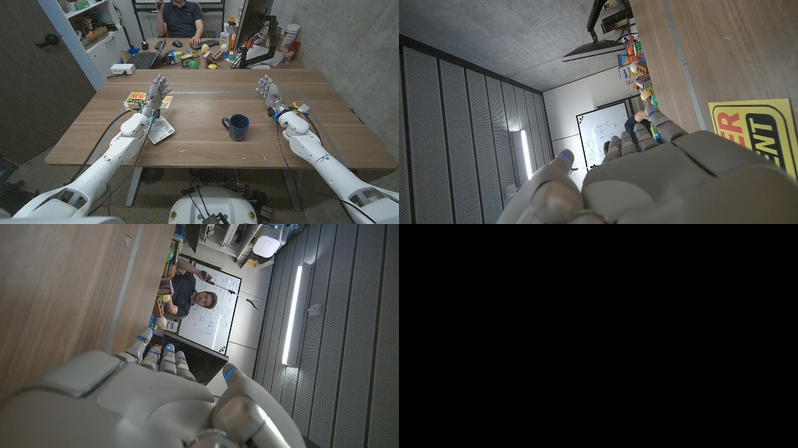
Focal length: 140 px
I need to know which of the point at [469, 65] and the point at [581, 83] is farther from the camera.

The point at [581, 83].

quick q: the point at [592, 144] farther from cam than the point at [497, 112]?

Yes.

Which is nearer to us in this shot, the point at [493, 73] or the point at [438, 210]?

The point at [438, 210].

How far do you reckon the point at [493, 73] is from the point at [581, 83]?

1.12 metres.

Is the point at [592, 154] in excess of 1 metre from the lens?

Yes.

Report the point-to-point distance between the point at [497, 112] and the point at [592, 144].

1.14 metres.

